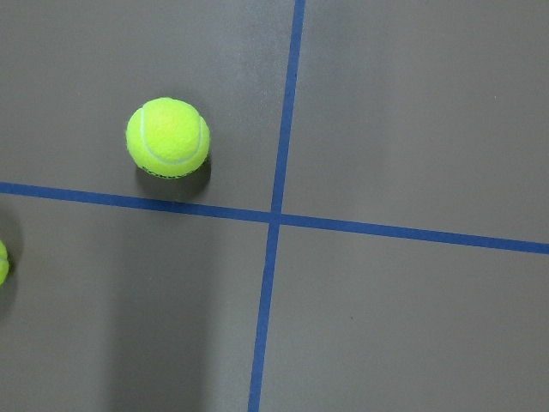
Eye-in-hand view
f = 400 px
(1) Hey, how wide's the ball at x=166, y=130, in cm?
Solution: 6.6 cm
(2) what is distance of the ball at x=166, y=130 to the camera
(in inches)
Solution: 12.3 in
